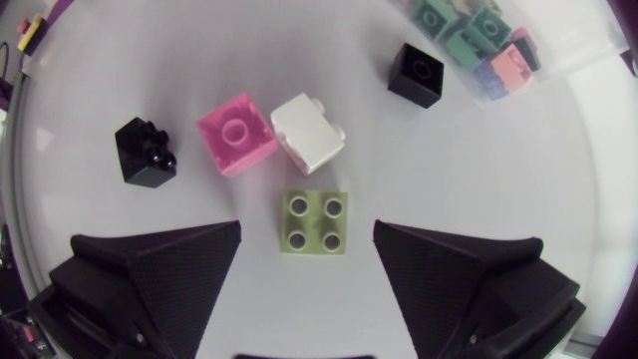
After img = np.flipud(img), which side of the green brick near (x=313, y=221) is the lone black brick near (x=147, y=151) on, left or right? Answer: left
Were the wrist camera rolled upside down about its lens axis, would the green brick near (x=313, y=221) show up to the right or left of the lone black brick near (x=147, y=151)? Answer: left
